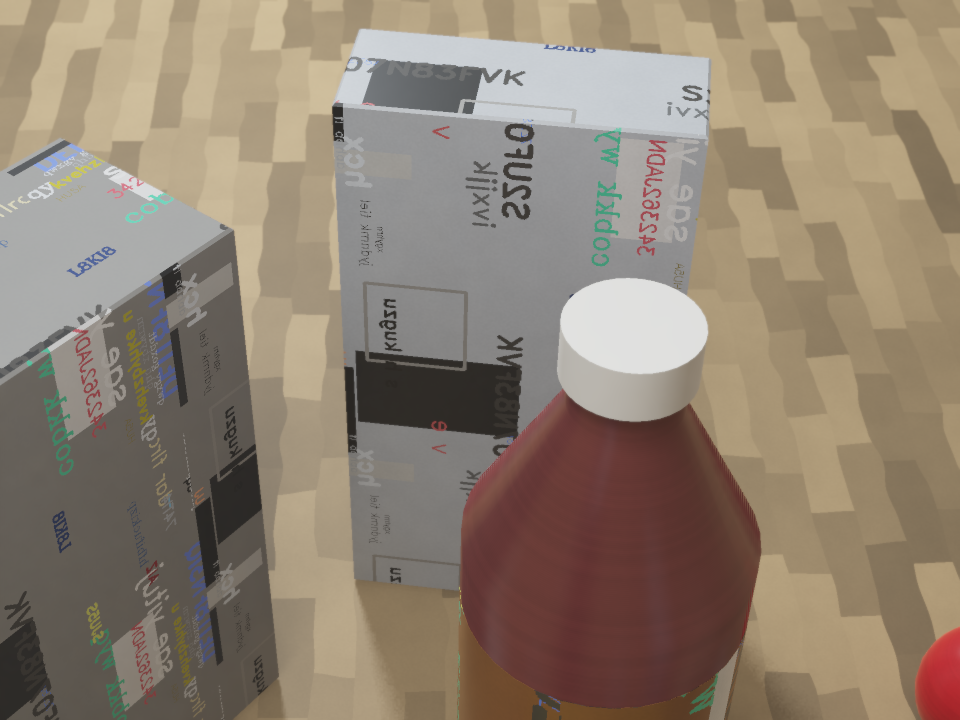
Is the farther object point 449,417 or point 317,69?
point 317,69

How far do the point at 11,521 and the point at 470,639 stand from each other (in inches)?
4.32

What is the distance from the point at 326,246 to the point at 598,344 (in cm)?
36.9

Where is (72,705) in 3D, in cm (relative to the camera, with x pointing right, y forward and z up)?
(-10.7, 42.3, -9.1)

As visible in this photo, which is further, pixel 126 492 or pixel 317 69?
pixel 317 69

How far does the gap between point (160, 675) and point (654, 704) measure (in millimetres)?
160

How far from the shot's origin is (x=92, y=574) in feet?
1.329

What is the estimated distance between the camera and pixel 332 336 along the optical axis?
2.080 ft

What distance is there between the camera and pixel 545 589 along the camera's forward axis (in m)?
0.343

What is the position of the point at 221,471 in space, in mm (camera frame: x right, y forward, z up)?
(-70, 432, -30)

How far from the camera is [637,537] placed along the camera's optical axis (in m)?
0.336

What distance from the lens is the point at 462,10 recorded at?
82.8cm

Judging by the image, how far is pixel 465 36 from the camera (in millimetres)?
808

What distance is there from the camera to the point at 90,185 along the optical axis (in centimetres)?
40.2

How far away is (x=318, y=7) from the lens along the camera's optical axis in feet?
2.713

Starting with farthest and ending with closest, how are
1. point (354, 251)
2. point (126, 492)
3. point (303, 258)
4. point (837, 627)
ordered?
point (303, 258) > point (837, 627) > point (354, 251) > point (126, 492)

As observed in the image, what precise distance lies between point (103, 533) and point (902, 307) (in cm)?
37.4
